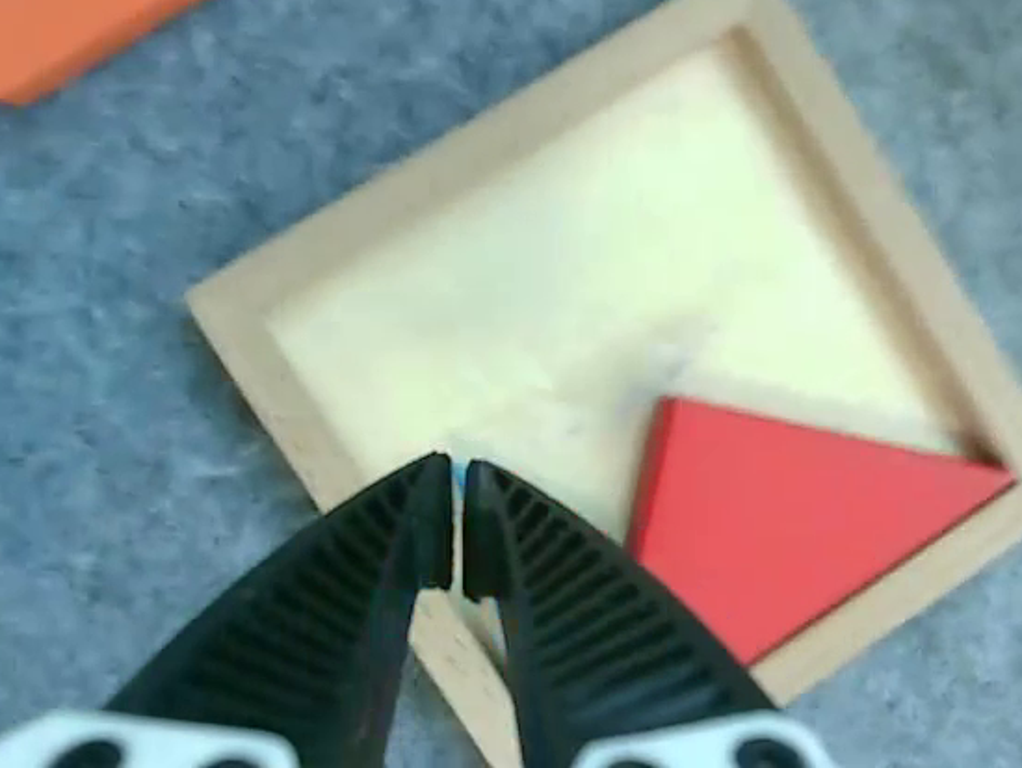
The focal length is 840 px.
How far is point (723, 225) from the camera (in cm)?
15.7
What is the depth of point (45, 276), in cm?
14.6
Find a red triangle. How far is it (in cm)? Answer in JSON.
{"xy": [768, 517], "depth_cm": 15.1}
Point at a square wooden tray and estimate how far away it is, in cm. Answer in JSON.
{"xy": [677, 218], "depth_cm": 15.6}
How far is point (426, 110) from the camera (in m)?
0.154
